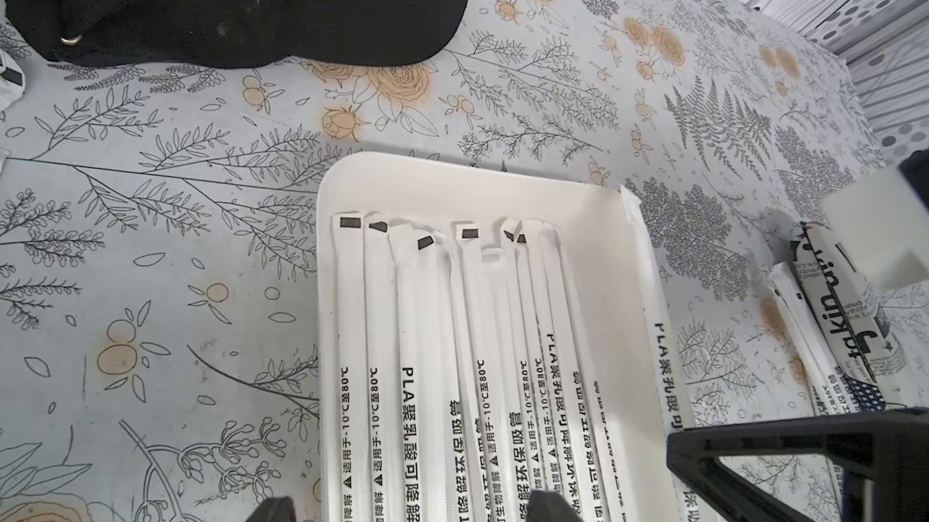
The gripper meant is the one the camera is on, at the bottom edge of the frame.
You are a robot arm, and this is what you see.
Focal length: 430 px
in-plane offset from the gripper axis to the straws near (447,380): Right: 0.021 m, down: 0.047 m.
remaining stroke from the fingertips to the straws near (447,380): 0.095 m.
